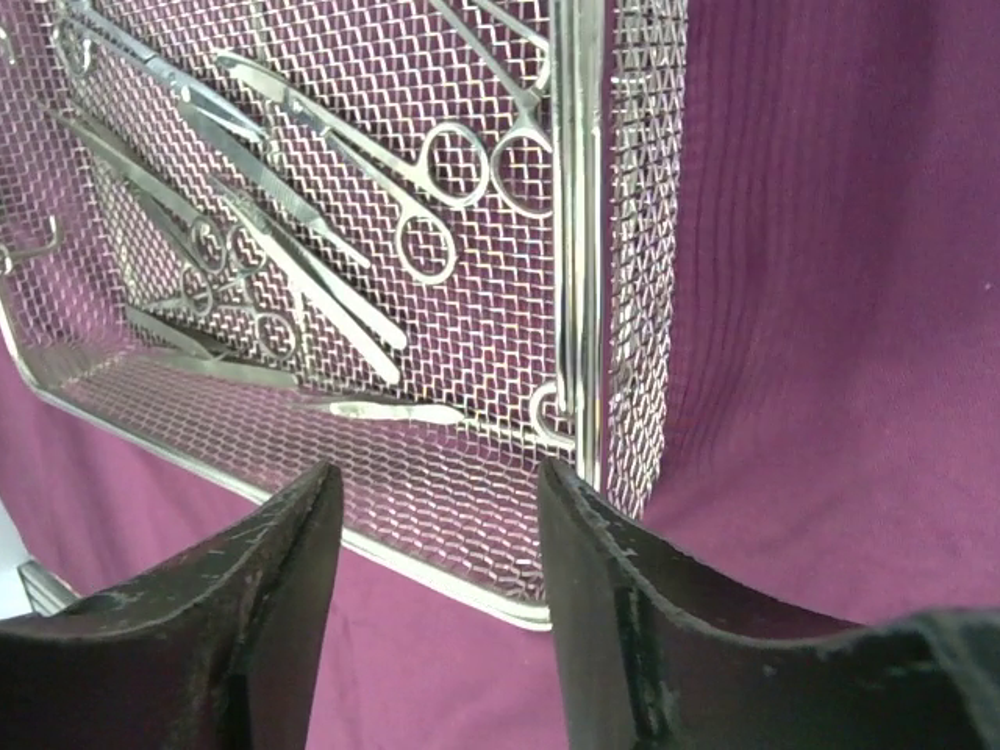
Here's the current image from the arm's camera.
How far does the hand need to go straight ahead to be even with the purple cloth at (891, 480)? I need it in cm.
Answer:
1.3 centimeters
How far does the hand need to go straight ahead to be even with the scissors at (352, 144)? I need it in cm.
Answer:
14.5 centimeters
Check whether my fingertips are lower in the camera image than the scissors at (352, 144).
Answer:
yep
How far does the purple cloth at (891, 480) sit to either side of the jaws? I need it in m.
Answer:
0.119 meters to the right
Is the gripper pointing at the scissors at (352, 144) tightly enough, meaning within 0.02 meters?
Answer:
nope
